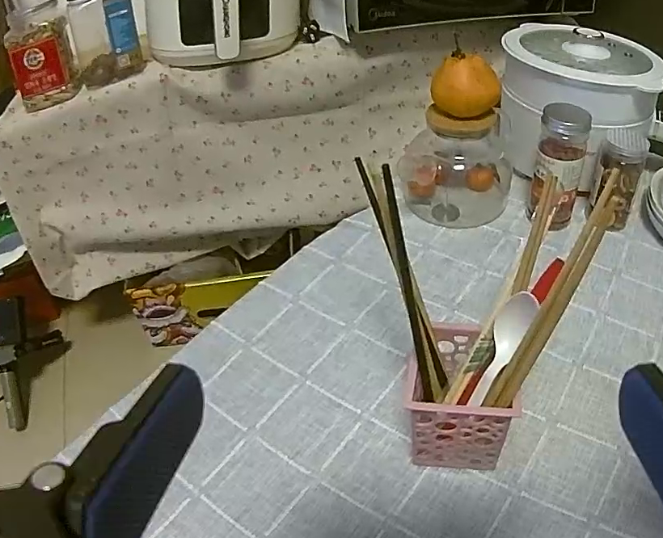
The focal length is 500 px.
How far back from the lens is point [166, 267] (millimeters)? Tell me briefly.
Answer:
The camera is separated from point [166, 267] by 785 mm.
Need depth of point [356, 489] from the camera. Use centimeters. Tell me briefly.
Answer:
The camera sees point [356, 489] at a depth of 37 cm.
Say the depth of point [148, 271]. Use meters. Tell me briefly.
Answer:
Looking through the camera, point [148, 271] is about 0.76 m away.
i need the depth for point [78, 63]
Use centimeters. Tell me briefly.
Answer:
The camera sees point [78, 63] at a depth of 62 cm.
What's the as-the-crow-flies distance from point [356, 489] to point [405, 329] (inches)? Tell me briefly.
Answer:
The real-world distance between point [356, 489] and point [405, 329] is approximately 7 in.
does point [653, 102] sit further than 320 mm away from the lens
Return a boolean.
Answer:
true
